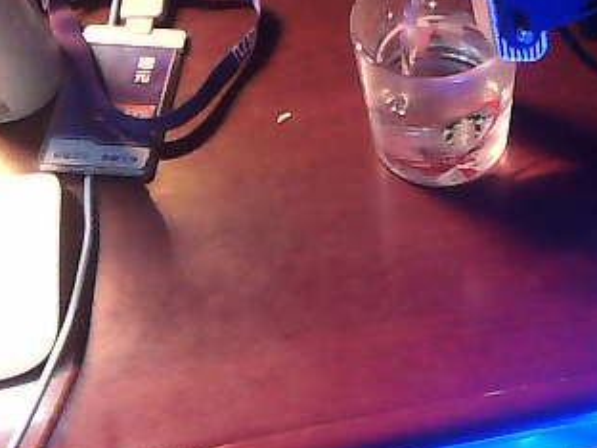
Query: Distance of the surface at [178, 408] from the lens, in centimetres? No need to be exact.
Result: Roughly 41 cm
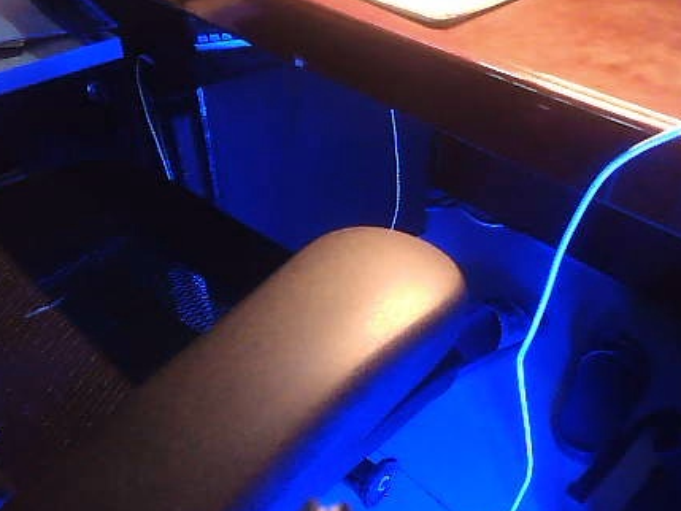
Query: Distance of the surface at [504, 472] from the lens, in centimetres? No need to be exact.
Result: Roughly 119 cm
